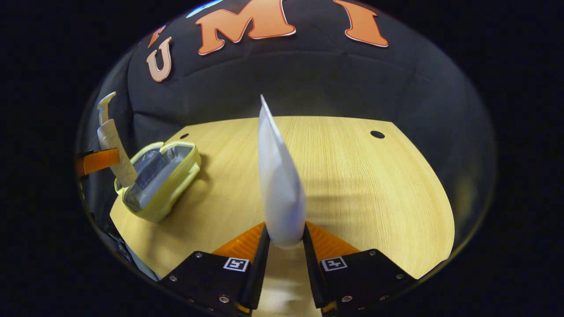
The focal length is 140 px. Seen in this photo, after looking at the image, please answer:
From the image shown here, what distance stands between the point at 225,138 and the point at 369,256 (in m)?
0.540

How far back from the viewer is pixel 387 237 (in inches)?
6.64

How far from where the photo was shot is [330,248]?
0.286ft

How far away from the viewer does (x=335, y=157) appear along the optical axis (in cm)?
35.5

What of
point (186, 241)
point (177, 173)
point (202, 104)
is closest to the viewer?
point (186, 241)

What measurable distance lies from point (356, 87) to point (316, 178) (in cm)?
39.8

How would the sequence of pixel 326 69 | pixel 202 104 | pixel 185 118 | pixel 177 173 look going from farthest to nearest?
pixel 185 118 > pixel 202 104 > pixel 326 69 > pixel 177 173

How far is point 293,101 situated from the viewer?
0.493 metres

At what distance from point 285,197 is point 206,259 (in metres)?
0.077

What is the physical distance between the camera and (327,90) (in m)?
0.429

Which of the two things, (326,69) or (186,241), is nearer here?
(186,241)

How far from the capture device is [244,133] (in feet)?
1.651

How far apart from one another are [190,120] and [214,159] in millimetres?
419

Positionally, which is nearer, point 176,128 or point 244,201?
point 244,201

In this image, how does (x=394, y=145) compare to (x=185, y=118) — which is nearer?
(x=394, y=145)

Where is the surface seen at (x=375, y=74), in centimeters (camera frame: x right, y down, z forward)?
(32.2, -34.9, 31.9)

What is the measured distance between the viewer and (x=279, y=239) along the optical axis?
0.113 m

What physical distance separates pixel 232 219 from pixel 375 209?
0.283 metres

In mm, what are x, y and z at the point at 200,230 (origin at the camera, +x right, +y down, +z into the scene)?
(-169, 160, 223)

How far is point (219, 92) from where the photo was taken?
18.62 inches

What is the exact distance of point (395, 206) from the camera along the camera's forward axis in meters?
0.215

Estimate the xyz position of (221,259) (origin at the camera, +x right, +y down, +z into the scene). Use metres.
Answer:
(-0.040, 0.072, 0.066)

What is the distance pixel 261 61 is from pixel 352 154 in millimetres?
445
